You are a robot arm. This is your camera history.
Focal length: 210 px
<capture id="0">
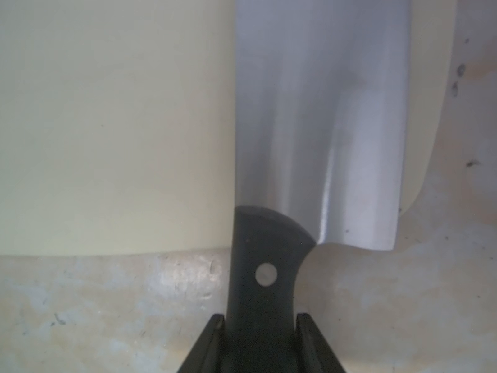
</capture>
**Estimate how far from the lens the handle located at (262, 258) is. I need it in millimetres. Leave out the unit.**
76

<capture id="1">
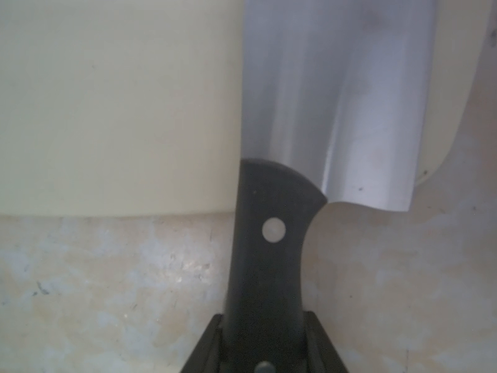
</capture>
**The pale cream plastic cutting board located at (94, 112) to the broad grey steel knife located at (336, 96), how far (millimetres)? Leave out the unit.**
97

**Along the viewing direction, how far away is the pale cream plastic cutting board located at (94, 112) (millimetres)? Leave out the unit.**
90

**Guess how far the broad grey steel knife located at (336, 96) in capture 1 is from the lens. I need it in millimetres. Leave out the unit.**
78

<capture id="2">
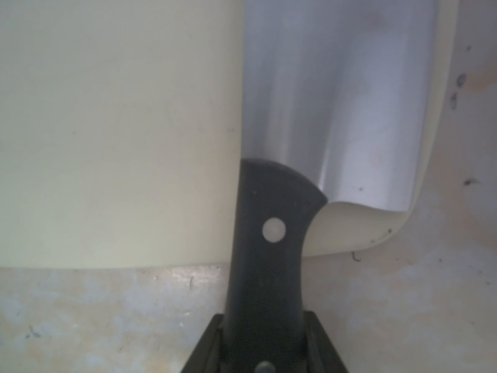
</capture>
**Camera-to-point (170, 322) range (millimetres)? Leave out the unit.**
100

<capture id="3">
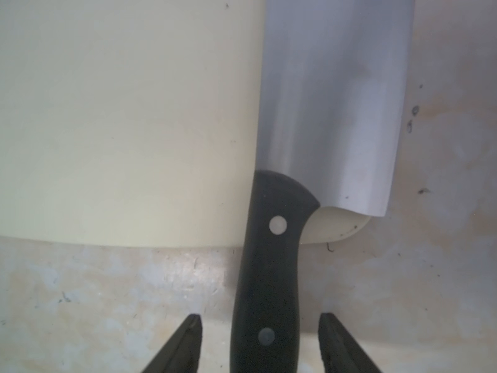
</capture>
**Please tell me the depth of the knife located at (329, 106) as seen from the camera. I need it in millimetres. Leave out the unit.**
92

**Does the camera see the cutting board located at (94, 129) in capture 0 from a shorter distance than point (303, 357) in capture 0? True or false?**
false

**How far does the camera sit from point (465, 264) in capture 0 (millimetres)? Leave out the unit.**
88

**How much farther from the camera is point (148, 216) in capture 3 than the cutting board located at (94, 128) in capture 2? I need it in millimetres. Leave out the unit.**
27

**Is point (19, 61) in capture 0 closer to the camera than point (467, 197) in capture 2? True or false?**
false

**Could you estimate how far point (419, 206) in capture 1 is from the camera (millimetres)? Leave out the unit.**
81

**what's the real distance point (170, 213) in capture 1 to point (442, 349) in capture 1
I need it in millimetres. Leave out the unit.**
133

